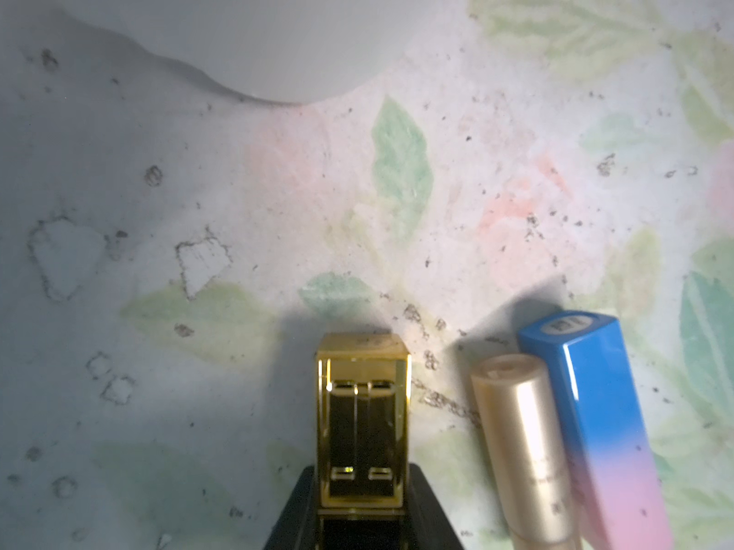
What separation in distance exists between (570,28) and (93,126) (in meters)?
0.136

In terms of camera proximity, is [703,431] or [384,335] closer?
[384,335]

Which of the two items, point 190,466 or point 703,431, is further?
point 703,431

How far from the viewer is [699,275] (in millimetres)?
107

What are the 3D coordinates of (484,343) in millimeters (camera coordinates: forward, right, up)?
(97, 37, -21)

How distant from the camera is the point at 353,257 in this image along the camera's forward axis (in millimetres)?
91

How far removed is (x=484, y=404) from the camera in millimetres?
85

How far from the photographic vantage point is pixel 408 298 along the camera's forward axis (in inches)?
3.68

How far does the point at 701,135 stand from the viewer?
10.5 centimetres

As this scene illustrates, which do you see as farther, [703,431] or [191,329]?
[703,431]

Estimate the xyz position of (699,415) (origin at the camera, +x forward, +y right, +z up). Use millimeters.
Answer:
(110, 118, -47)

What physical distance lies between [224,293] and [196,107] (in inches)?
1.87

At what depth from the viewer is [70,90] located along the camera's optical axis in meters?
0.080

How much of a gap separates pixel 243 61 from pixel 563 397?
0.397 ft

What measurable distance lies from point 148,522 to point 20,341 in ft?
0.198

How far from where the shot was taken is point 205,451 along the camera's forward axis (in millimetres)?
88

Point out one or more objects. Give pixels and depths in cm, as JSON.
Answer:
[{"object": "gold lipstick", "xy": [361, 382], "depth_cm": 7.3}]

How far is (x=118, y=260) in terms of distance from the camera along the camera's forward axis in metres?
0.083
